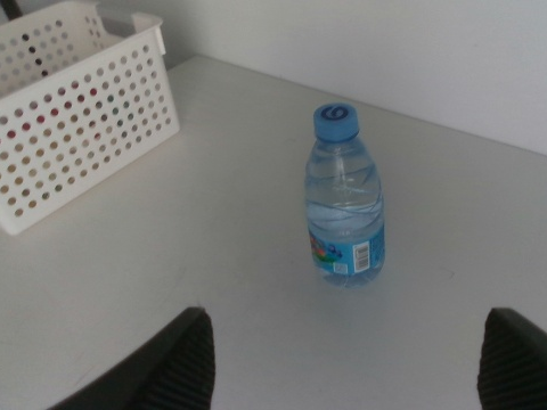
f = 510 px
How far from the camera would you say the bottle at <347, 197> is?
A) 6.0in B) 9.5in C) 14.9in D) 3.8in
C
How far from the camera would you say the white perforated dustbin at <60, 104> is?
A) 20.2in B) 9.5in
A
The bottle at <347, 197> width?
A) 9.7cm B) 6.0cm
B
